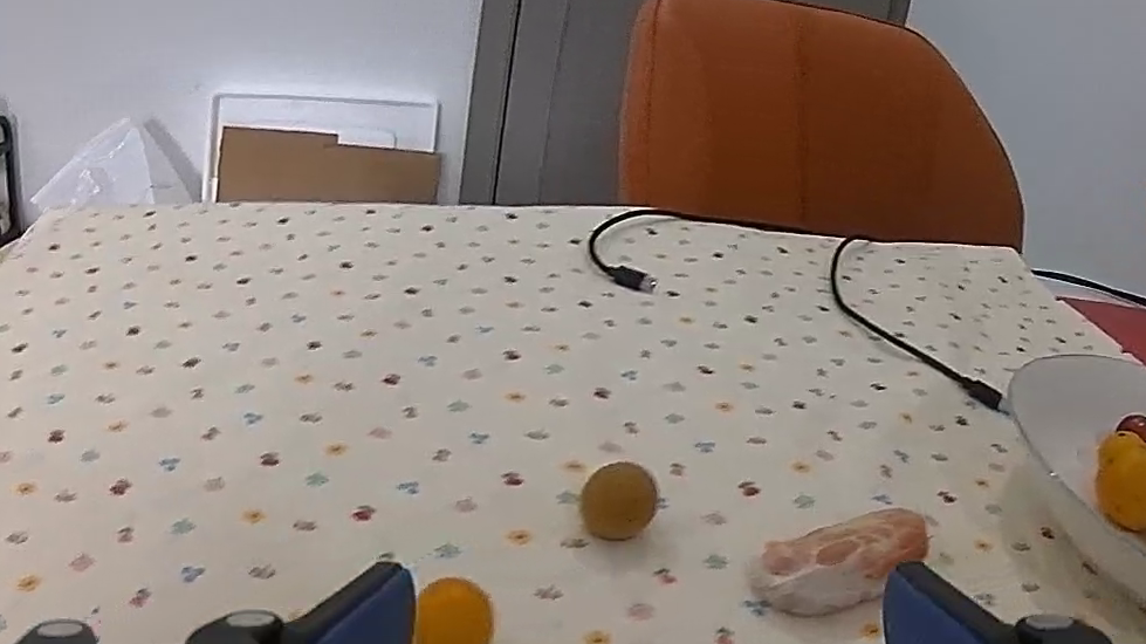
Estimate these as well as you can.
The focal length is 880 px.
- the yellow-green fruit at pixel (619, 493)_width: 1 in
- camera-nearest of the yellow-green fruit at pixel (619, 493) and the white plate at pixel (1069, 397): The yellow-green fruit
